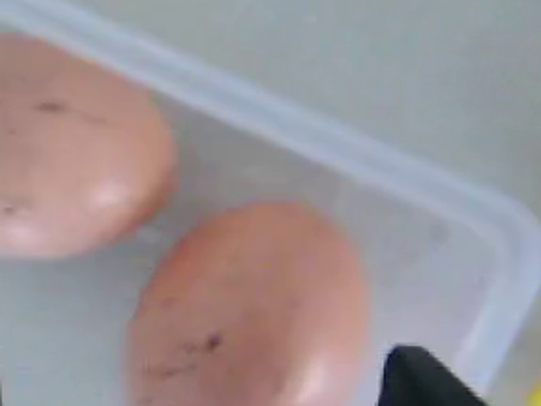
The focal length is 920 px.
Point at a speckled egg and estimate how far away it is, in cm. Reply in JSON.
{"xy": [248, 337], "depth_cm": 15.9}
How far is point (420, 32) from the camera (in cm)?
19.6
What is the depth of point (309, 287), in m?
0.162
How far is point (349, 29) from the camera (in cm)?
19.7
